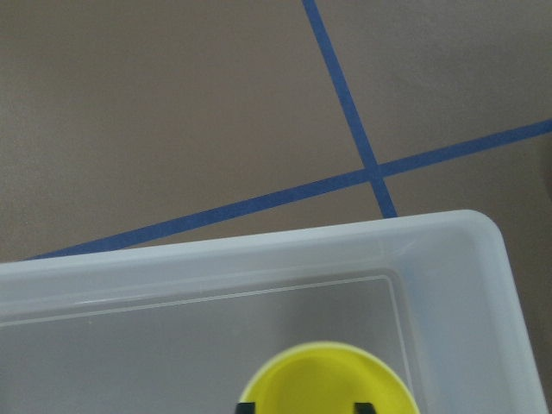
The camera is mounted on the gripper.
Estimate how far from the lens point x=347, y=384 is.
9.1 inches

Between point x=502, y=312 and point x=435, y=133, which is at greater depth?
point x=435, y=133

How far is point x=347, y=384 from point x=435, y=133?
7.2 inches

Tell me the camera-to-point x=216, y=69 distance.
11.7 inches

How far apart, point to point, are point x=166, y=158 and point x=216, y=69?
3.1 inches

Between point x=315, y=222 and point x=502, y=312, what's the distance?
5.0 inches

